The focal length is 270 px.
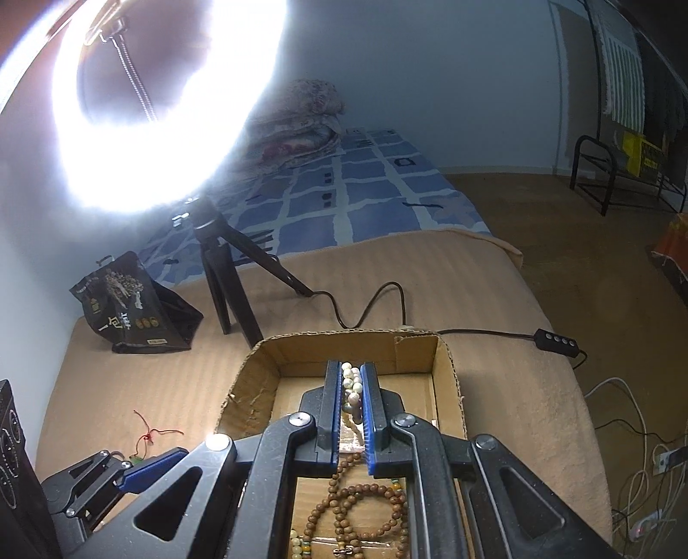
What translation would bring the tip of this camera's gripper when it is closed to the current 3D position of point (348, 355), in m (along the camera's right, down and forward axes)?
(0.001, 0.014, 0.103)

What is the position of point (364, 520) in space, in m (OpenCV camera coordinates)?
(0.014, 0.174, 0.153)

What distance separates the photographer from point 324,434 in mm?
75

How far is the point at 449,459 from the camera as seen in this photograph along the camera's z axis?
0.066 metres

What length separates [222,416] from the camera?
180 millimetres

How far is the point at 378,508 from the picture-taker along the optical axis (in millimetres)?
159

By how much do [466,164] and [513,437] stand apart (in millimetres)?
1587

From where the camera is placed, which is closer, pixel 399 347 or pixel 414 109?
pixel 399 347

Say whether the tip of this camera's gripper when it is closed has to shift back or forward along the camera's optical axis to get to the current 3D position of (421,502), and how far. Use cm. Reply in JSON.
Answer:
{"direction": "back", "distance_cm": 8.3}

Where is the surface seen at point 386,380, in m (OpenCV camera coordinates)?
(0.038, 0.078, 0.242)

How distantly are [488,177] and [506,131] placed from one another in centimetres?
34.0

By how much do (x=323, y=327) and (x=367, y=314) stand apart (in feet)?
0.176

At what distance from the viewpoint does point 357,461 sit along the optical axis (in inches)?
7.46

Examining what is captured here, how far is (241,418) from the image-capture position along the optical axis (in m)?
0.198

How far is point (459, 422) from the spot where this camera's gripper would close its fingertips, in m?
0.088

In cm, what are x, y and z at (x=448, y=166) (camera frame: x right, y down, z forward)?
(60.7, -78.4, 134.5)

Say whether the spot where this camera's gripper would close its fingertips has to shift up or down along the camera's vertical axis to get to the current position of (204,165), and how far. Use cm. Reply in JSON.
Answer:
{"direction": "up", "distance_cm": 13.3}

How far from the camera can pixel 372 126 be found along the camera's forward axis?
1186 millimetres

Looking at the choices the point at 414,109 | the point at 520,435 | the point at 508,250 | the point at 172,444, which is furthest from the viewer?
the point at 414,109

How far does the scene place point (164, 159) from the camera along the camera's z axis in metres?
0.146

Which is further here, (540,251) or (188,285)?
(540,251)

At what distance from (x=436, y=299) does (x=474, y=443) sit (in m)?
0.254

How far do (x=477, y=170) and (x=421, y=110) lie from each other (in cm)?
51.7

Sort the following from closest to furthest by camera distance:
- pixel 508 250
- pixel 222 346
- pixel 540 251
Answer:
pixel 222 346
pixel 508 250
pixel 540 251

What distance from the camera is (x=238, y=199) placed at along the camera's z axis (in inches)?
29.62

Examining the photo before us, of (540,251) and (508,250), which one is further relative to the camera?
(540,251)

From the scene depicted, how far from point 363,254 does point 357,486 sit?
30.8cm
